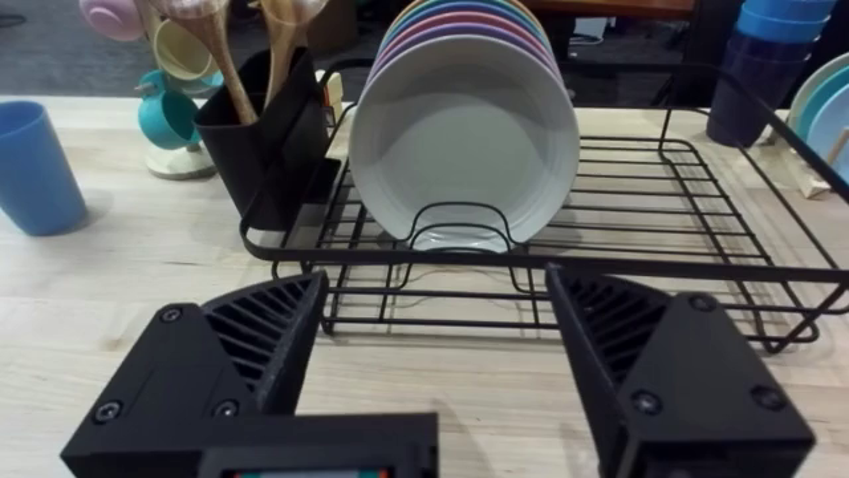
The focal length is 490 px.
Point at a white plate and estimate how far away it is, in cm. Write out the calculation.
Location: (464, 148)
Edge pixels: (352, 134), (579, 139)
Size in pixels = √((579 - 352)² + (139 - 134)²) = 227 px
Actual size ≈ 17.0 cm
Distance from the camera = focal length · actual size / size in pixels = 490 · 17.0 / 227 = 36.7 cm
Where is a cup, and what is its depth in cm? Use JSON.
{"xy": [39, 165], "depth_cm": 40.6}
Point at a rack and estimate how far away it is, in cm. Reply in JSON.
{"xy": [510, 260], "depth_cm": 27.8}
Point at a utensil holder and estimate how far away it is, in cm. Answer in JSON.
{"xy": [272, 138], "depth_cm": 35.9}
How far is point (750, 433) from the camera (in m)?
0.10
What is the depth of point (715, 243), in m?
0.42
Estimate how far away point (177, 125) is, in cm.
47.5
